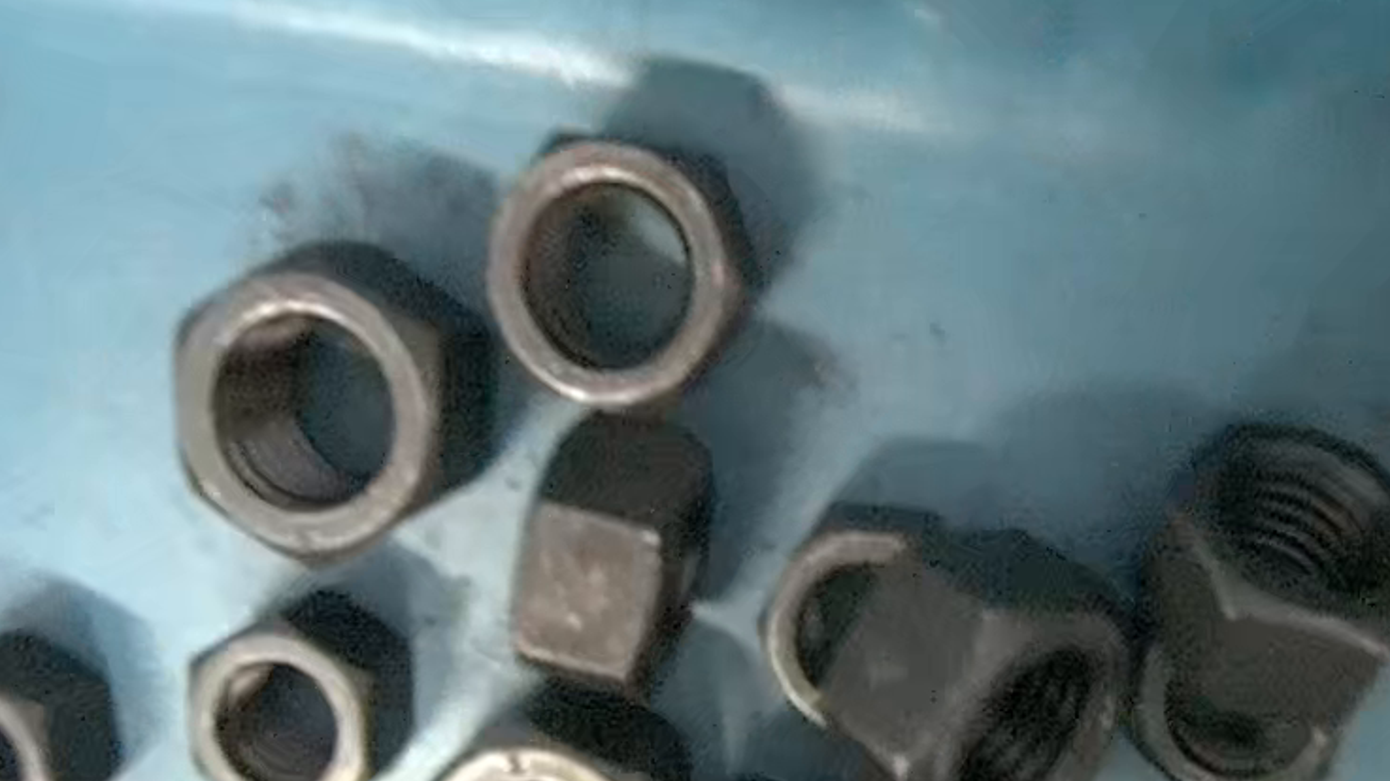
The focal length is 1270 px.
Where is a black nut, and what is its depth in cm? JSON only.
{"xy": [976, 683], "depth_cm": 9.7}
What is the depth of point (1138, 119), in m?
0.11
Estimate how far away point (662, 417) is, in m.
0.12
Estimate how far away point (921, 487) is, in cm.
11.5
